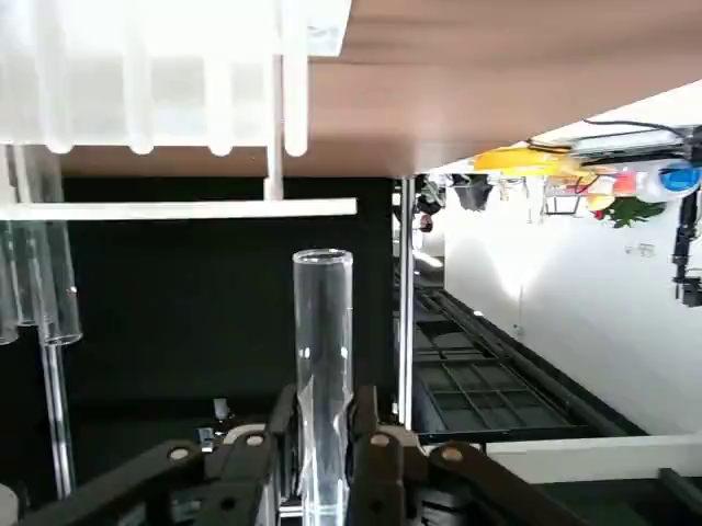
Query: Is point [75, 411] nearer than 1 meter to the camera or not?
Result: no
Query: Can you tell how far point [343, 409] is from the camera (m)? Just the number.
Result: 0.14
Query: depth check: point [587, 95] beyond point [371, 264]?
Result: no
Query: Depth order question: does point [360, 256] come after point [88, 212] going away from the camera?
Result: yes
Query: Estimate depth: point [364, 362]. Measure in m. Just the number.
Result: 1.48
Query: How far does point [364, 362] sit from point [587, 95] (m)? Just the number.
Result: 1.22
